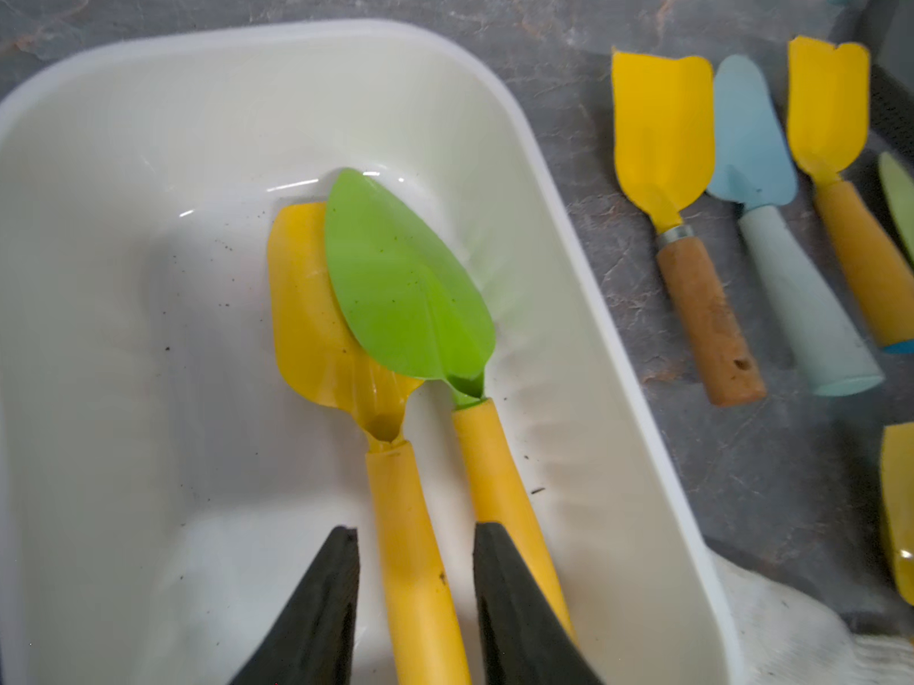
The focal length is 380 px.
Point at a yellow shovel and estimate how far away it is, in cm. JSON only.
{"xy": [662, 89], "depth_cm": 21.9}
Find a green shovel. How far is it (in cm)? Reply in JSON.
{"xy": [411, 303], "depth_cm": 14.7}
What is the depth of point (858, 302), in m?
0.229
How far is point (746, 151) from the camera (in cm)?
23.9
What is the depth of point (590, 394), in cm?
13.2
